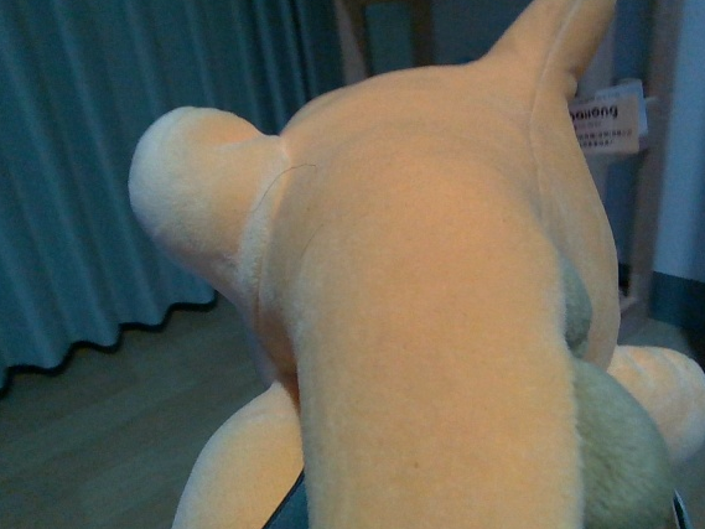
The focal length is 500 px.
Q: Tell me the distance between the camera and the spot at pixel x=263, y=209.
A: 11.4 cm.
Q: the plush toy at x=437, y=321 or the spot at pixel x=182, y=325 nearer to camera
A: The plush toy at x=437, y=321.
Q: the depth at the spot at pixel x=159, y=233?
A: 12.6 cm.
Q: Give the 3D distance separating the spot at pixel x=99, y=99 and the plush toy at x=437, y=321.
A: 123.9 cm.
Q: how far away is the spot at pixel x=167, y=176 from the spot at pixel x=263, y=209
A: 3.0 cm.
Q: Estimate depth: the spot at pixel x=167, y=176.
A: 12.4 cm.
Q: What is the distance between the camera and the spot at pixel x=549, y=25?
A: 16.5 cm.
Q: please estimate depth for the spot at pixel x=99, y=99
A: 109.2 cm.
